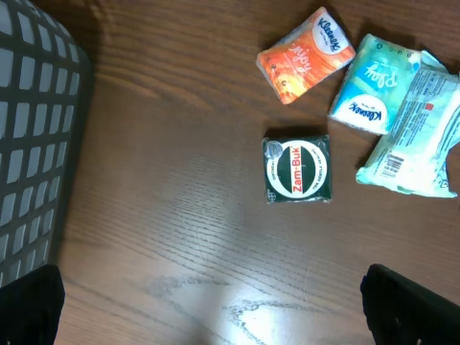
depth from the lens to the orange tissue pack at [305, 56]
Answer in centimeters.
26.9 cm from the camera.
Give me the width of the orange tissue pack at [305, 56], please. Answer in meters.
About 0.050 m, judging by the image.
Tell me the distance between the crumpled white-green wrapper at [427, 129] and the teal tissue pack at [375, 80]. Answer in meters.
Just about 0.060 m.
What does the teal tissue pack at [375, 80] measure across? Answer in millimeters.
Best guess: 52 mm.
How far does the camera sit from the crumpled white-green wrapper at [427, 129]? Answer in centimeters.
I'd estimate 25.9 cm.
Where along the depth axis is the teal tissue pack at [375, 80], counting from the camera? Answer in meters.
0.267 m, roughly.
